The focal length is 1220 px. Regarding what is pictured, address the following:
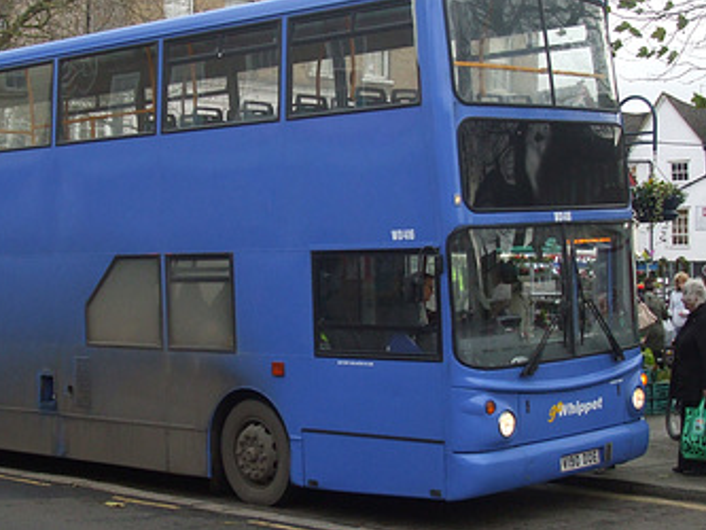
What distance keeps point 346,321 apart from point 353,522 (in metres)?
1.67

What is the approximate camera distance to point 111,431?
38.6ft

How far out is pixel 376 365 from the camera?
979 centimetres

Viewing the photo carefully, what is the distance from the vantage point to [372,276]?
9.79 metres

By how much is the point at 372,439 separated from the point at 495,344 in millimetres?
1239

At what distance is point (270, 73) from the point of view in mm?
10375

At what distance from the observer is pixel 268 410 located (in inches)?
414

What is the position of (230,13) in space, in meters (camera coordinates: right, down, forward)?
(-1.08, -2.21, 10.66)

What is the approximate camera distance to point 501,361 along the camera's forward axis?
9568 mm

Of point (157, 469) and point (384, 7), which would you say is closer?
point (384, 7)

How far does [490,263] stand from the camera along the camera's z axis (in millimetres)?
9527

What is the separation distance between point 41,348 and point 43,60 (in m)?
2.95

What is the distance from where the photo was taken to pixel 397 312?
967cm

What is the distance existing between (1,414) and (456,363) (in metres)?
5.88

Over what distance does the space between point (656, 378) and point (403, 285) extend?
815 centimetres

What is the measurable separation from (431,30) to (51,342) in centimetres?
536

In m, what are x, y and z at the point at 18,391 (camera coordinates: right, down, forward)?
(-3.54, 1.34, 12.76)

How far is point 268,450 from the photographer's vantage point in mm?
10583

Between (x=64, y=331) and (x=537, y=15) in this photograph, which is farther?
(x=64, y=331)

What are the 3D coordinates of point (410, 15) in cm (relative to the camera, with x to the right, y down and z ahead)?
(44, -193, 951)
